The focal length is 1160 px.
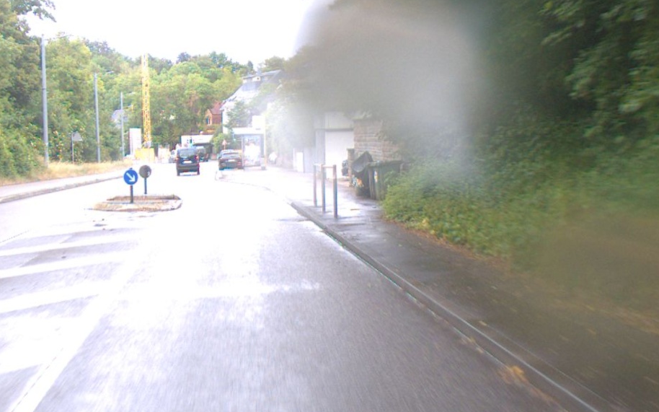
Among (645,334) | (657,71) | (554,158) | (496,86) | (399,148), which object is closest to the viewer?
(645,334)

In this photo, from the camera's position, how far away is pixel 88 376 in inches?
317

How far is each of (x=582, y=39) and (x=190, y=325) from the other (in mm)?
7228

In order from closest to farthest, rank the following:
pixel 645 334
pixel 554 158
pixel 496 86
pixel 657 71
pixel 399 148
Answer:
pixel 645 334 < pixel 657 71 < pixel 554 158 < pixel 496 86 < pixel 399 148

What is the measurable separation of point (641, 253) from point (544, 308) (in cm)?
96

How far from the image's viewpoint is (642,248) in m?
9.69

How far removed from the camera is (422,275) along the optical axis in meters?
13.5

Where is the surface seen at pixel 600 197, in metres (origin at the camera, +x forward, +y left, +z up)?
(12.43, -2.84, 0.09)

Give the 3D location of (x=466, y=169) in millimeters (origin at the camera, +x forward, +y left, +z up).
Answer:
(20743, -2421, 626)

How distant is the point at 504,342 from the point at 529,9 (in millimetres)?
8768

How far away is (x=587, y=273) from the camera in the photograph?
459 inches

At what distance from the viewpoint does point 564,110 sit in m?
17.2

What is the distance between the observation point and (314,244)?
1942cm

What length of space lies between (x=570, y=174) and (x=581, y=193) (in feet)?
10.3

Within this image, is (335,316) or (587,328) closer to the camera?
(587,328)

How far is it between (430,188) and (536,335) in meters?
11.4

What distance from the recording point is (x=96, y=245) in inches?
747

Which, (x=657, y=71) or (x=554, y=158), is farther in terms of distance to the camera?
(x=554, y=158)

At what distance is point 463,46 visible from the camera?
1658 centimetres

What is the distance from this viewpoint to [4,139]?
55.8 metres

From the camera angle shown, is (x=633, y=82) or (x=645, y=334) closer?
(x=645, y=334)

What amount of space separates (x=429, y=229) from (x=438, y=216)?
3.11ft

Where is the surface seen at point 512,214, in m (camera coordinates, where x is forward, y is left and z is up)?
(14.48, -2.25, -0.10)
